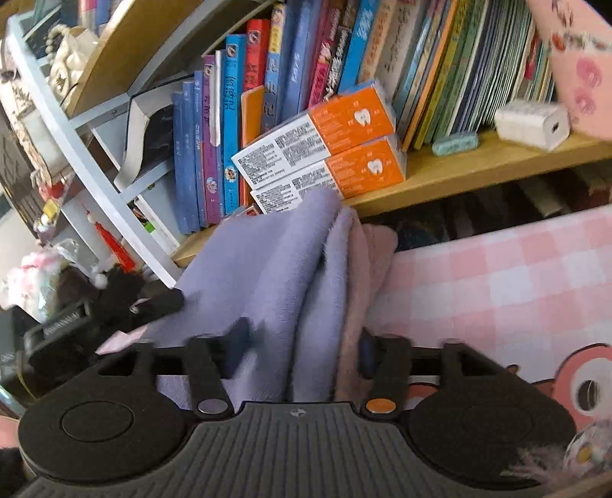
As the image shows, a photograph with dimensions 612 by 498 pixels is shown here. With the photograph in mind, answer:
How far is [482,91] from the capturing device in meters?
0.173

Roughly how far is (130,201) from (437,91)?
0.399m

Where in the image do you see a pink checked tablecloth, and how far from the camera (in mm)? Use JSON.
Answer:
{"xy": [497, 287], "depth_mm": 137}

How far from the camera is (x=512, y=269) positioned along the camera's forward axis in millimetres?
138

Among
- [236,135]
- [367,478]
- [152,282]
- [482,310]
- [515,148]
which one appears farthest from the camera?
[152,282]

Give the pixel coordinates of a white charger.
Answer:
[532, 123]

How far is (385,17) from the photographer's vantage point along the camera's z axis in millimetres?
168

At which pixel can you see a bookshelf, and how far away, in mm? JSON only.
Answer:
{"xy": [478, 169], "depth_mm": 171}

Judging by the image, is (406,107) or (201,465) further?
(406,107)

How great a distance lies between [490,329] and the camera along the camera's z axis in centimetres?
12.2

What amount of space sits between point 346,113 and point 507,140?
13.1 centimetres

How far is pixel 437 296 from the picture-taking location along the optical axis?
16.1 centimetres

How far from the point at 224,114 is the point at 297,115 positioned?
0.330 feet

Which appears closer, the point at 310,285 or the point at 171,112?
the point at 310,285

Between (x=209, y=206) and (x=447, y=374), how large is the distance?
37.9 centimetres

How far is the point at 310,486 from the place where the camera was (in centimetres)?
3.4

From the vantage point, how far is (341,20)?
18.2 cm

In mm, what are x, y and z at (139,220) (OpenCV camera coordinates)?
(-225, -50, 366)

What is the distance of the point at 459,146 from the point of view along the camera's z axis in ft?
0.641

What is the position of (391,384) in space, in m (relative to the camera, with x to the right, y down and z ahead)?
(0.025, 0.033, 0.065)
